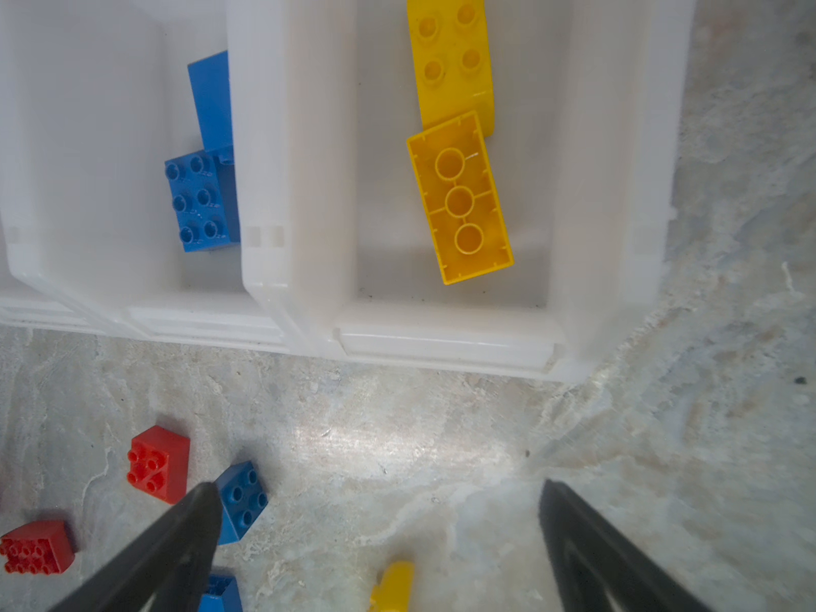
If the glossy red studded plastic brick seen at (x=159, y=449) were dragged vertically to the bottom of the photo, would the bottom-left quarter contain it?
yes
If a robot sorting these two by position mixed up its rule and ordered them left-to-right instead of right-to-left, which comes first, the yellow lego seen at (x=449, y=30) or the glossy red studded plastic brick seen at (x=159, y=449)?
the glossy red studded plastic brick
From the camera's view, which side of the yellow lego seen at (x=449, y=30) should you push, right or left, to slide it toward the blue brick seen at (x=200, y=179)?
right
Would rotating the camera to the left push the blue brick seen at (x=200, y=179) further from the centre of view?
no
